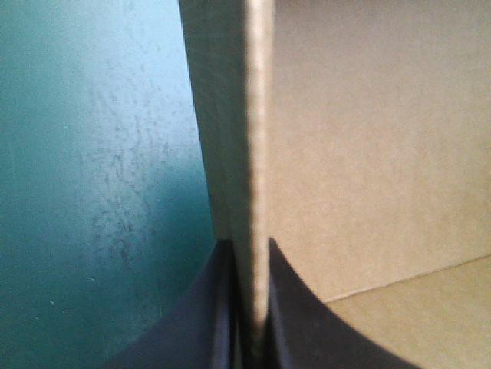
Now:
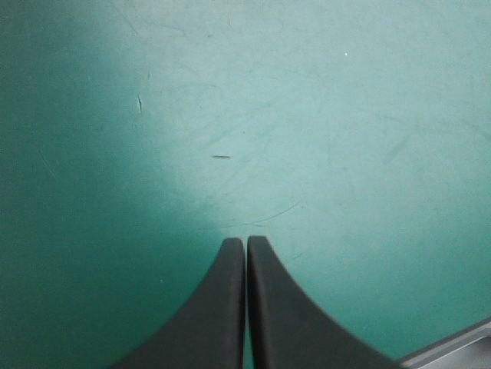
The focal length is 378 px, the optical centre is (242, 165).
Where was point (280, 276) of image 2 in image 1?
on the gripper
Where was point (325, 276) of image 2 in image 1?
out of view
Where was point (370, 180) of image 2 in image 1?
out of view
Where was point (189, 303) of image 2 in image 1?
on the gripper
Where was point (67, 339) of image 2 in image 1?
out of view
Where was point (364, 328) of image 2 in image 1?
out of view
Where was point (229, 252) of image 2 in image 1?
on the gripper
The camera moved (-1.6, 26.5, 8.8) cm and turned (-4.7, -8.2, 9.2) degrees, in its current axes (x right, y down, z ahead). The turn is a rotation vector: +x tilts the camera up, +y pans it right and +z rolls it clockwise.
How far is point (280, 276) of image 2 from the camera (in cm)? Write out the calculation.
Same point in image 1: it moves with the camera, so can't triangulate
Depth by eye: about 9.1 cm
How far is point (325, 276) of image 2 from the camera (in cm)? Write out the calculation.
Same point in image 1: out of view, so can't triangulate
Depth by eye: about 19.7 cm
